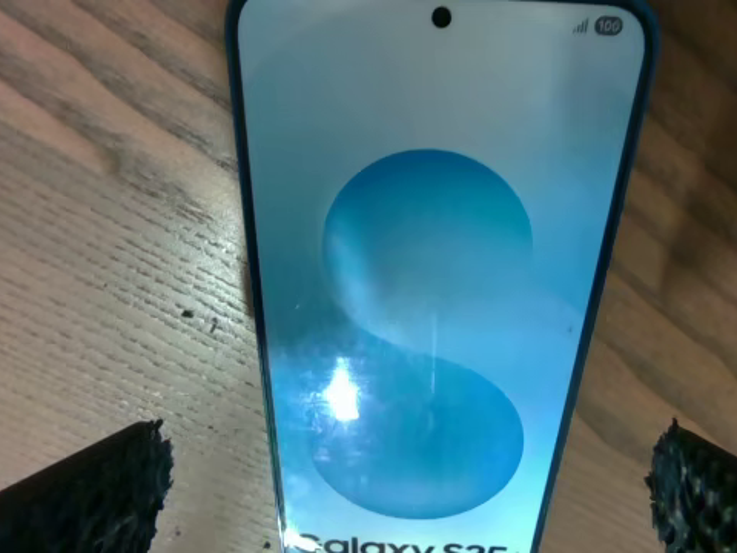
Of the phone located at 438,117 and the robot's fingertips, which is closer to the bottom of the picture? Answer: the robot's fingertips
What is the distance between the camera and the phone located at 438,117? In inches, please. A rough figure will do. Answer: 4
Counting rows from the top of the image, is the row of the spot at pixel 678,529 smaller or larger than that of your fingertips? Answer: larger
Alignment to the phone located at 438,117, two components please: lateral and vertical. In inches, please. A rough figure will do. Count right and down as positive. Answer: (+0, -2)
